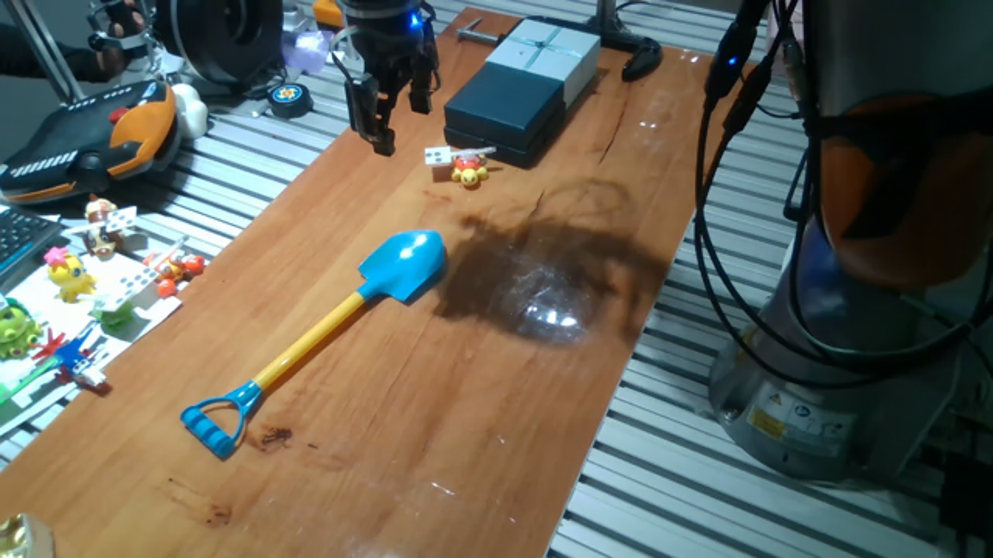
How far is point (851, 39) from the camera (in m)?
0.47
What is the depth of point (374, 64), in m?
0.74
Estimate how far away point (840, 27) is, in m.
0.47
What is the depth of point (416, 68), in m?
0.79
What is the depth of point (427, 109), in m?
0.86
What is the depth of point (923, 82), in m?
0.45
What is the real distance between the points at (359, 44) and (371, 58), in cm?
1.8
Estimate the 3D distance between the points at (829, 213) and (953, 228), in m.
0.08
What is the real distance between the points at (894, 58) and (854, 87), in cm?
2.9
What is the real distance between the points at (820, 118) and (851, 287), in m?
0.13
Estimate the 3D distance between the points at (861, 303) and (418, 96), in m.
0.54
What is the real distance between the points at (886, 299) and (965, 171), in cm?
10.7
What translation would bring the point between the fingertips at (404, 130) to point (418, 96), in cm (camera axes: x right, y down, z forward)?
1.5, -4.3, 1.1
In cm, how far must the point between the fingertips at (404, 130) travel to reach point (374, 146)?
5.8
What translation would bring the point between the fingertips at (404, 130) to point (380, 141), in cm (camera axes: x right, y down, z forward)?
-1.9, 2.3, -5.1
